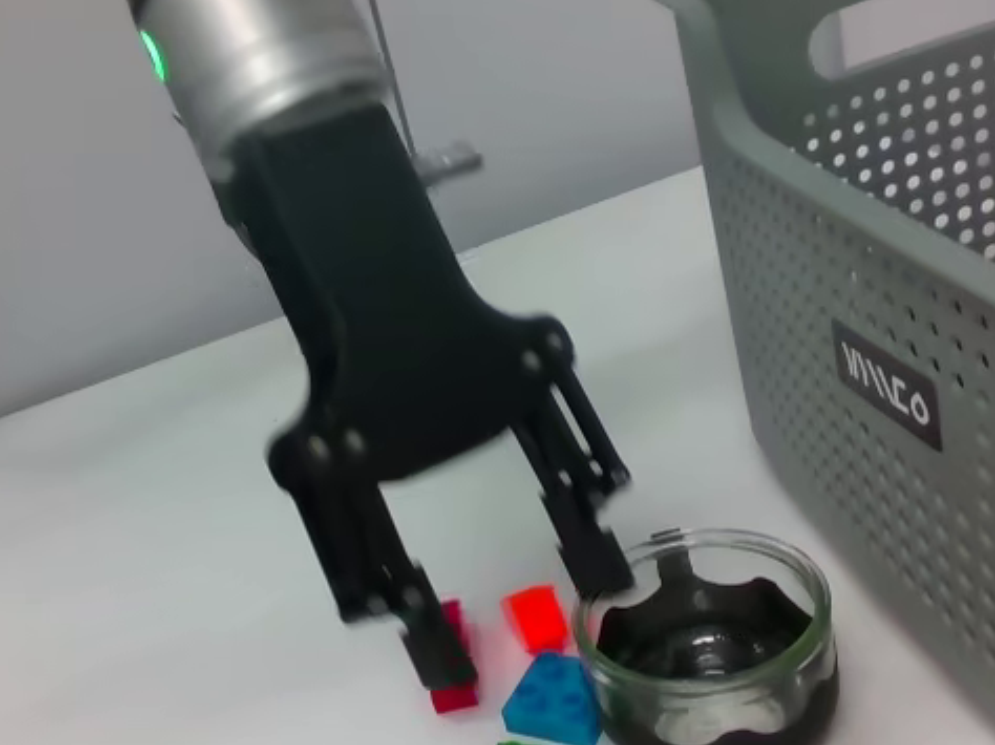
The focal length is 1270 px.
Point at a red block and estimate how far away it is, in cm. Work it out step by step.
Location: (534, 615)
Edges: (524, 590), (550, 652)
Apparent span = sqrt((550 - 524)^2 + (652 - 590)^2) = 67 px
Real span ≈ 2.4 cm
Distance from the camera = focal length * real span / apparent span = 1270 * 2.4 / 67 = 45.5 cm
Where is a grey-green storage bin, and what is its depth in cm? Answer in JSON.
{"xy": [891, 286], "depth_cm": 33.8}
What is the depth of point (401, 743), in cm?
44.0
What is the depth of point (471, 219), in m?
0.836
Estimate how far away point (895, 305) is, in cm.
33.9
